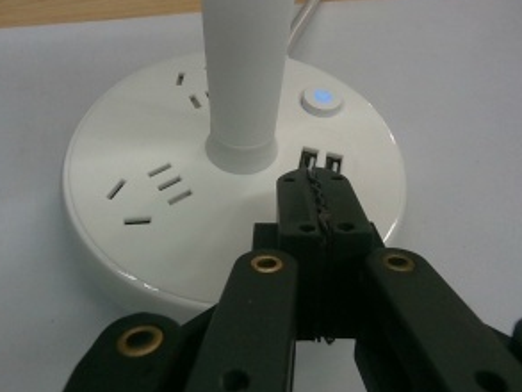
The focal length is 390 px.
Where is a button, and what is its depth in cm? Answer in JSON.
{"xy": [321, 98], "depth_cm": 14.9}
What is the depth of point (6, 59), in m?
0.197
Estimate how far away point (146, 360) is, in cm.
5.3
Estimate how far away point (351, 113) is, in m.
0.150
